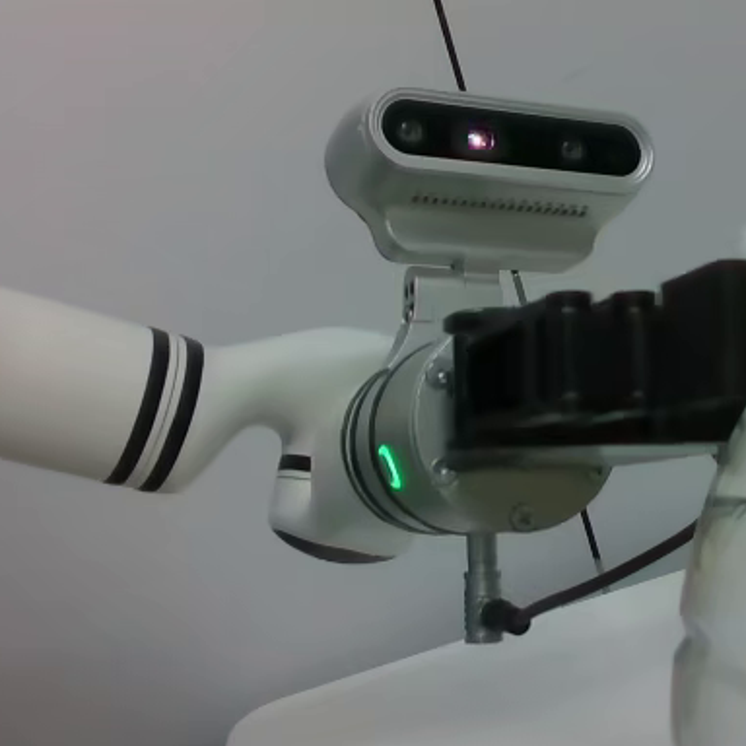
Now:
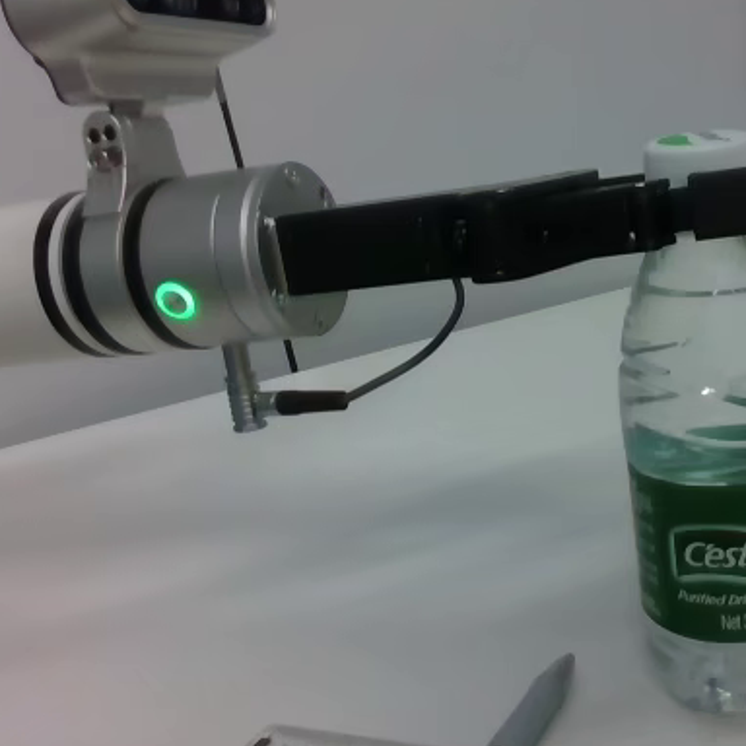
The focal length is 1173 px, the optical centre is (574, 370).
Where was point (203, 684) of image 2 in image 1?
out of view
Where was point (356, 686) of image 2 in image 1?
out of view
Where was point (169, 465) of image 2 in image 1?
[499, 700]
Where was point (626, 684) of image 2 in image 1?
out of view
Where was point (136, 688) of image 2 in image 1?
out of view
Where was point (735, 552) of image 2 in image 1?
out of view
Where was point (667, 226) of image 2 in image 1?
moved
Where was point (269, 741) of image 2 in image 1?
out of view
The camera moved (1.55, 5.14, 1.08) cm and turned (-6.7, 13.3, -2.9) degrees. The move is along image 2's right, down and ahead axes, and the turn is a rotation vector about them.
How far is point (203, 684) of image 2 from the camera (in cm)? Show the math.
In image 1: out of view, so can't triangulate
Depth by eye ≈ 44.4 cm
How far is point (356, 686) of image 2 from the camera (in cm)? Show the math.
In image 1: out of view, so can't triangulate
Depth by eye ≈ 42.8 cm
